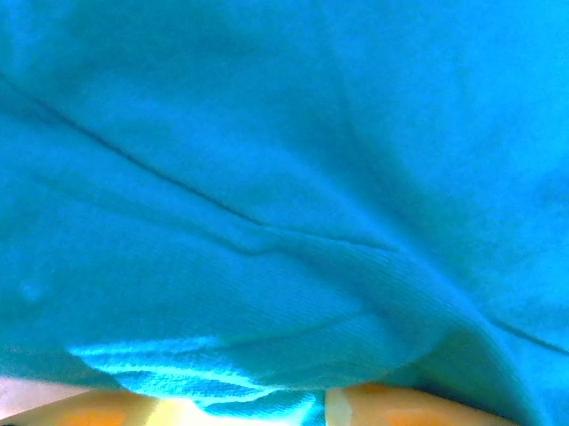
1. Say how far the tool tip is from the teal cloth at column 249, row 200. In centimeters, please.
Approx. 4.5 cm.
